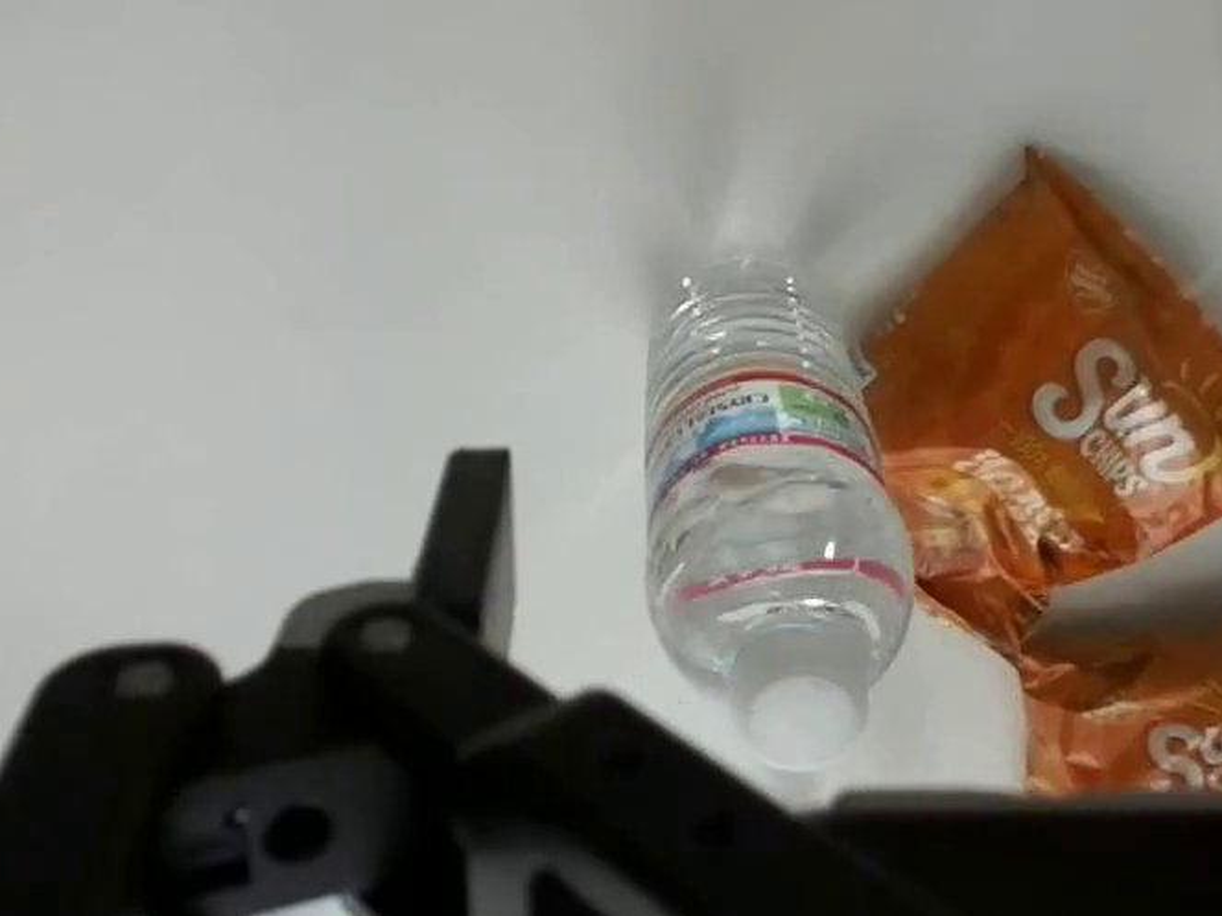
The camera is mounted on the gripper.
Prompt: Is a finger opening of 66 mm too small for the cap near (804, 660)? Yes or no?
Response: No

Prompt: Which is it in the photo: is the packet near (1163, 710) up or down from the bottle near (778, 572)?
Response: down

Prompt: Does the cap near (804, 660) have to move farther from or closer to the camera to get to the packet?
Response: farther

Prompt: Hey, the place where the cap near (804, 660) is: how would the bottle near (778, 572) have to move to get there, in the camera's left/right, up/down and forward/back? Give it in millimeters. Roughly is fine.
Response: 4 to the right; 17 down; 10 back

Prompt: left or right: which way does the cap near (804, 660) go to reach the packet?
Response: right

